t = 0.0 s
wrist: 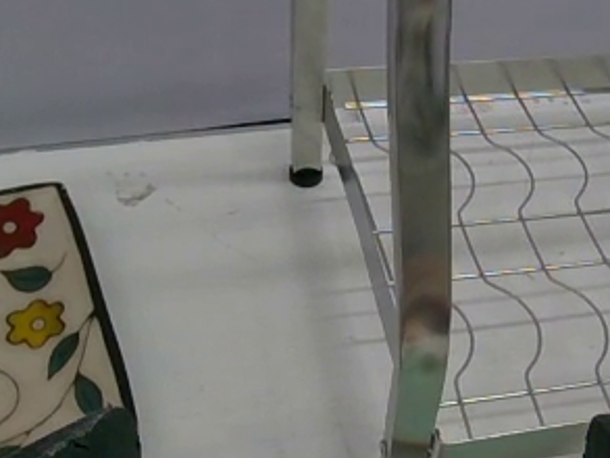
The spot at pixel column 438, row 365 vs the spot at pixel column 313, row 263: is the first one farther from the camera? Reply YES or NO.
NO
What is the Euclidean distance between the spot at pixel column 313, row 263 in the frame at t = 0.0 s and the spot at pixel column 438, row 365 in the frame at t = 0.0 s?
22.1 cm
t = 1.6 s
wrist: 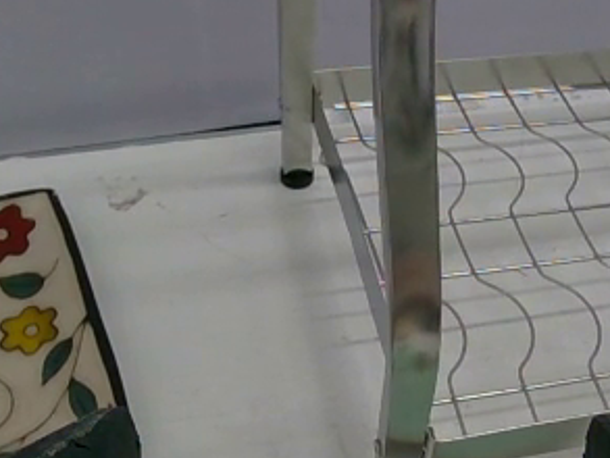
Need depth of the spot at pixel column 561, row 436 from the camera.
36.5 cm
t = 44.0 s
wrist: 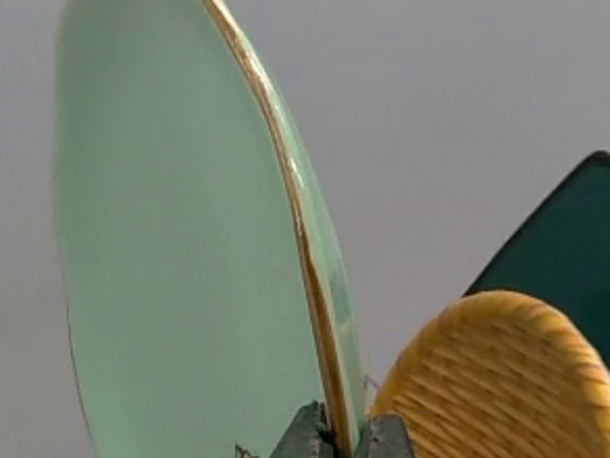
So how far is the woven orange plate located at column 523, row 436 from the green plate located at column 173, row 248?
12.9 cm
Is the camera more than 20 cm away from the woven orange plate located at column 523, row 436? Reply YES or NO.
YES
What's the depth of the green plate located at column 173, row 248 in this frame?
20.9 cm
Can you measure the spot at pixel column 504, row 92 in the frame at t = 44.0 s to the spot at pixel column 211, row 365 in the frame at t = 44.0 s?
33.1 cm
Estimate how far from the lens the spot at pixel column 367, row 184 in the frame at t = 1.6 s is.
58.2 cm
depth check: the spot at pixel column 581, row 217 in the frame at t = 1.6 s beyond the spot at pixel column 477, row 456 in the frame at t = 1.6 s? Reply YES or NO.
YES
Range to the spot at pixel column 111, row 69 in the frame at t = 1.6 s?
60.3 cm
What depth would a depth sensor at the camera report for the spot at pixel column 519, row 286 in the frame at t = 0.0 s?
51.4 cm
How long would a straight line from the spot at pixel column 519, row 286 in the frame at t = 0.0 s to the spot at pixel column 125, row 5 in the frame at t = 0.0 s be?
31.6 cm
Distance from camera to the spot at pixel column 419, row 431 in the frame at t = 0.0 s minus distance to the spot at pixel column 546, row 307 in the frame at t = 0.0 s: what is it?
-15.9 cm
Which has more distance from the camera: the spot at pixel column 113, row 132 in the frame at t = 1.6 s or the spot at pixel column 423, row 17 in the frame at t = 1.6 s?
the spot at pixel column 113, row 132 in the frame at t = 1.6 s
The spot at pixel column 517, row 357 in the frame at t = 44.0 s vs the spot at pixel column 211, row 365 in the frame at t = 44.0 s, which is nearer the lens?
the spot at pixel column 211, row 365 in the frame at t = 44.0 s
